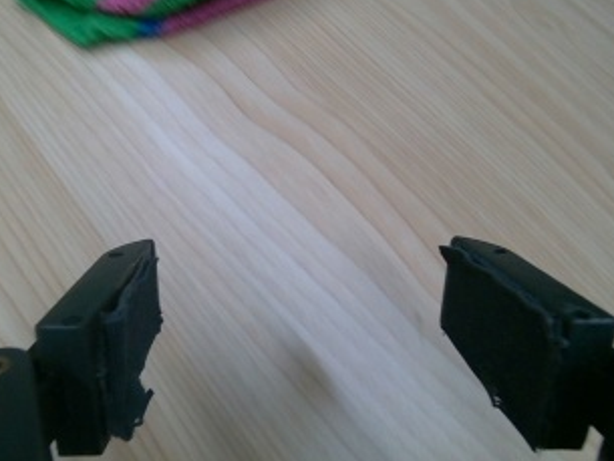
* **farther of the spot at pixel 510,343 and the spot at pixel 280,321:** spot at pixel 280,321
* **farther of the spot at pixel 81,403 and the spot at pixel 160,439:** spot at pixel 160,439
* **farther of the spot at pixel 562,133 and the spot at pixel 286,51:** spot at pixel 562,133
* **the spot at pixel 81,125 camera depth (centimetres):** 14
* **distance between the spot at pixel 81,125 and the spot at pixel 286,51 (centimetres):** 9
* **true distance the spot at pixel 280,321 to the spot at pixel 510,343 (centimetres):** 7
